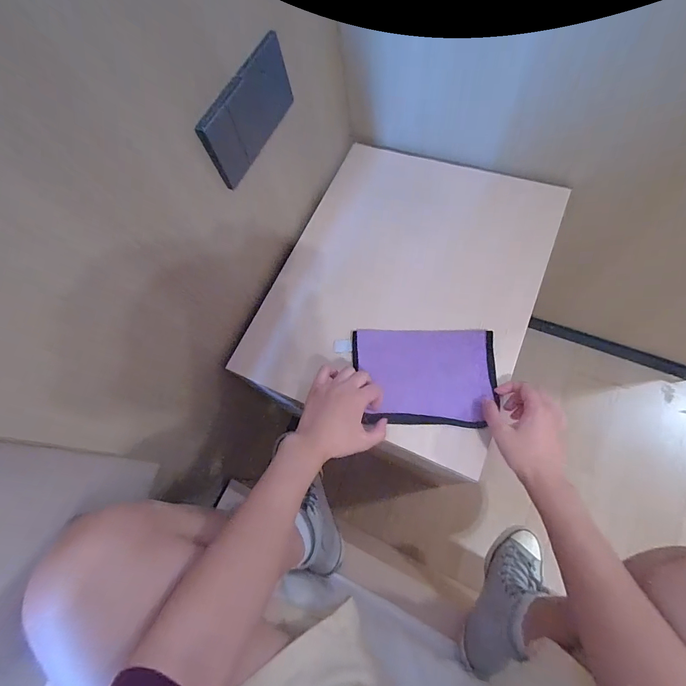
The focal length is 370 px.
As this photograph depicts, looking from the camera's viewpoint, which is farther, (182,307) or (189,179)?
(182,307)

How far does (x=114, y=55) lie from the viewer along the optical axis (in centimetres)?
28.4

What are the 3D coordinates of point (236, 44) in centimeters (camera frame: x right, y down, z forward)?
(-11.5, -32.0, 39.4)

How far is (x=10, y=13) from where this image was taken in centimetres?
20.6

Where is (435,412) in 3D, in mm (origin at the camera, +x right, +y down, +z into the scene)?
(129, 96, 512)

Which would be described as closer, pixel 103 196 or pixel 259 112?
pixel 103 196

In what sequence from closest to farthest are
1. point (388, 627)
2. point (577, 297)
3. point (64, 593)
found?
point (64, 593) < point (388, 627) < point (577, 297)

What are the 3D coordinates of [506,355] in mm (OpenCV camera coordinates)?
(233, 17, 526)

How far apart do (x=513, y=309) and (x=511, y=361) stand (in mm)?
86

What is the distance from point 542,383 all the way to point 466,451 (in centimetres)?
74.6

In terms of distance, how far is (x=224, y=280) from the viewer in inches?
20.06

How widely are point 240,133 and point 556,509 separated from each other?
21.54 inches

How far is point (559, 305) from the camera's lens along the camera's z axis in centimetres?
105.8

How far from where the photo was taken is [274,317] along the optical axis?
60.1cm

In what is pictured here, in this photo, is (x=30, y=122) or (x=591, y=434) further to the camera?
(x=591, y=434)

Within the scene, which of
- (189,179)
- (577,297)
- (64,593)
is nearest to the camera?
(64,593)

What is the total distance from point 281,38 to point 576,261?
90.1 cm

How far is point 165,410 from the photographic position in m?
0.469

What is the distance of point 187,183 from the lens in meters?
0.395

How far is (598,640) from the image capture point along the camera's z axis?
30.3 centimetres

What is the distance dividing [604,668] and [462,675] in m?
0.250

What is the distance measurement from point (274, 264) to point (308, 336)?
138 millimetres

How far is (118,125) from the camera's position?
297mm
